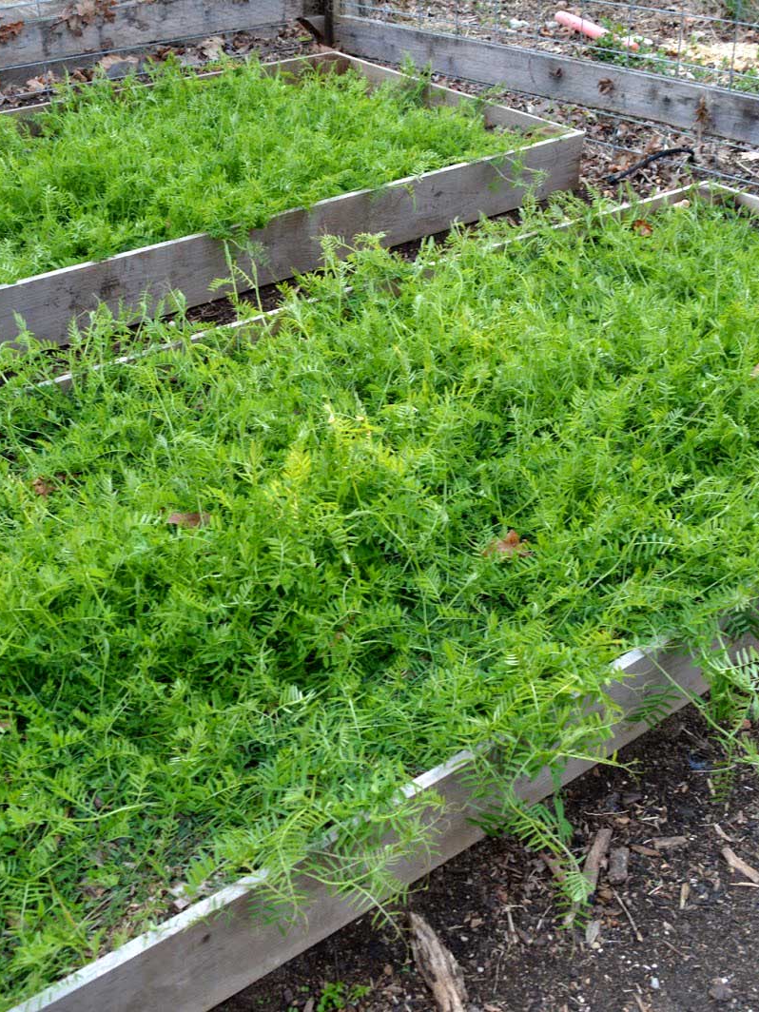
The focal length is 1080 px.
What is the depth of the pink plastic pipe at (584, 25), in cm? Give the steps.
Endpoints: (554, 13), (605, 35)
Real size ≈ 33.7 cm
Size in pixels = √((605 − 554)² + (35 − 13)²) = 56 px
Depth = focal length × real size / size in pixels = 1080 × 33.7 / 56 = 649.9 cm
